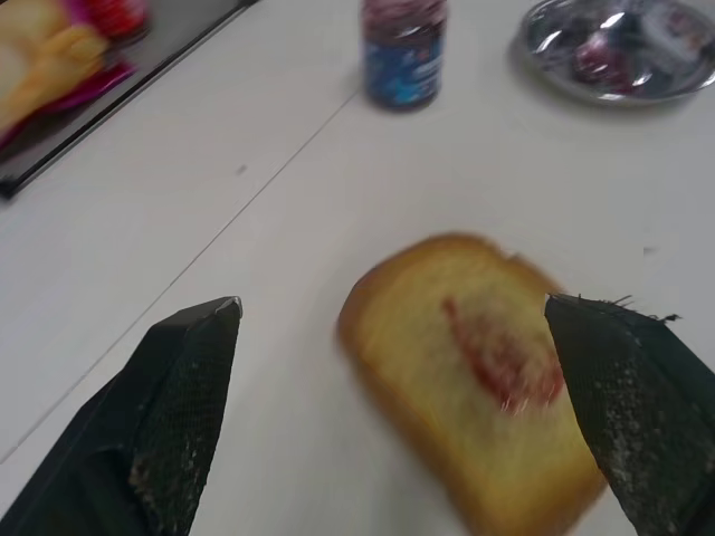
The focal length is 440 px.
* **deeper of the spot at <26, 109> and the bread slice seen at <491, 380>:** the spot at <26, 109>
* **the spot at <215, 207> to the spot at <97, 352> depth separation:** 2 inches
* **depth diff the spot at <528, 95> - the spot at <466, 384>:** 5 inches
